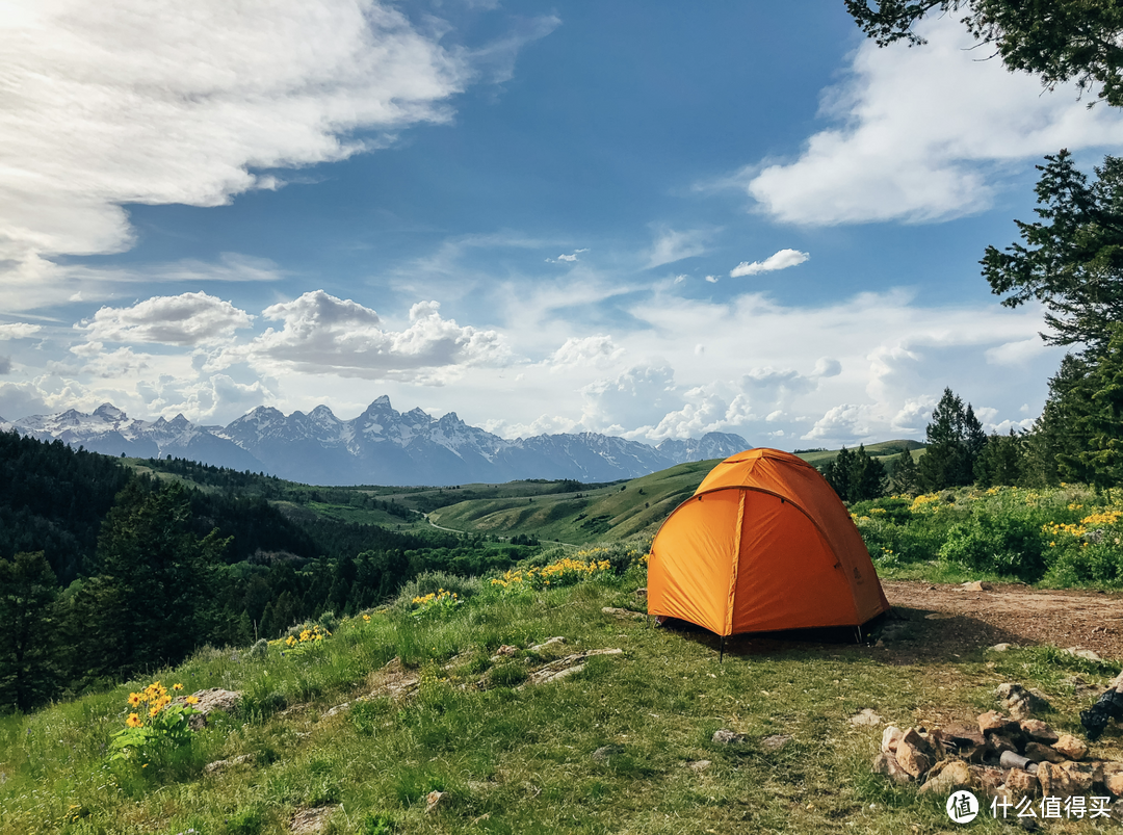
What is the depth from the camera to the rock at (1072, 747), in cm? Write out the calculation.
Opposite edges: (1058, 737), (1084, 756)
Physical size across the line of sight ≈ 35.7 cm
Size in the image = √((1084 - 1058)² + (756 - 737)²) = 32 px
Focal length ≈ 580 px
Depth = focal length · physical size / size in the image = 580 · 35.7 / 32 = 647.1 cm
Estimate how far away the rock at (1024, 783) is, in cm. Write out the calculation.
Opposite edges: (1004, 783), (1039, 783)
Physical size across the line of sight ≈ 34.6 cm
Size in the image = 1039 - 1004 = 35 px
Depth = focal length · physical size / size in the image = 580 · 34.6 / 35 = 573.4 cm
